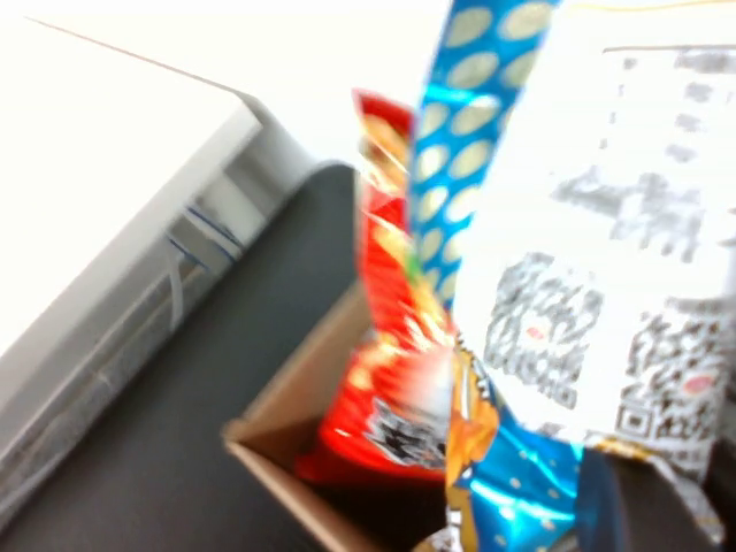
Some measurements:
**Which lies at a shorter distance from the camera: pixel (29, 112) or pixel (178, 465)?**
pixel (178, 465)

**How much distance separates the camera from pixel (643, 521)?**
8.5 cm

**Please tell me the depth of pixel (77, 230) as seen from the camera.**
61.4 cm

**From the camera's point of view, is pixel (292, 97) more than 100 cm away? (Y/N)**
N

**What distance is pixel (101, 76) from the camera at?**
76.4 cm

**What's the range from the camera to pixel (337, 117)?**
53.0 cm

